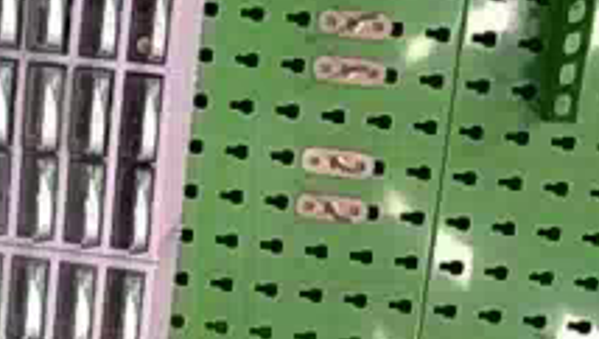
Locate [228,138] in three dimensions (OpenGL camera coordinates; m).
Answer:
(-0.088, 0.037, -0.728)

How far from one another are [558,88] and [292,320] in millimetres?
411

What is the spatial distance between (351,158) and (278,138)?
0.295ft

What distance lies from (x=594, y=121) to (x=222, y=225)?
45.8cm

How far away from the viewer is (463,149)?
74.2cm

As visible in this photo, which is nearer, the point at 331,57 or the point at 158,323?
the point at 158,323

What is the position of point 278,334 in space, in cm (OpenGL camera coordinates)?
(-2.8, -20.5, -75.8)

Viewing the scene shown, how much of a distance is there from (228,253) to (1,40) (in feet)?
1.18

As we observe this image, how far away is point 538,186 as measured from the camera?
29.56 inches

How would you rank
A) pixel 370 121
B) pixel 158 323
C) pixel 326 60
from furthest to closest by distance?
pixel 370 121 → pixel 326 60 → pixel 158 323

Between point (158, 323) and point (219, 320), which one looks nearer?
point (158, 323)

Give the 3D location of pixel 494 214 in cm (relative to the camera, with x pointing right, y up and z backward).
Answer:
(23.1, -5.3, -75.2)

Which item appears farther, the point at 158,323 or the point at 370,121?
the point at 370,121

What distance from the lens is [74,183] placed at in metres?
0.56

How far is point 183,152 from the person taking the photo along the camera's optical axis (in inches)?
27.06

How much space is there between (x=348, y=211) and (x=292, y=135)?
0.11m

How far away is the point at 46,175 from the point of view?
1.801ft

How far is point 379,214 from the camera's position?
746 mm

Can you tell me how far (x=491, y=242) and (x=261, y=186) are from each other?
0.28 meters

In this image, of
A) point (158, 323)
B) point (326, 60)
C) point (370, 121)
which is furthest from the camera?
point (370, 121)

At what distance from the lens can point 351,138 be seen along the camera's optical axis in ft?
2.41

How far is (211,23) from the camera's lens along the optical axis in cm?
71.1

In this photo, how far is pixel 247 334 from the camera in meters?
0.76
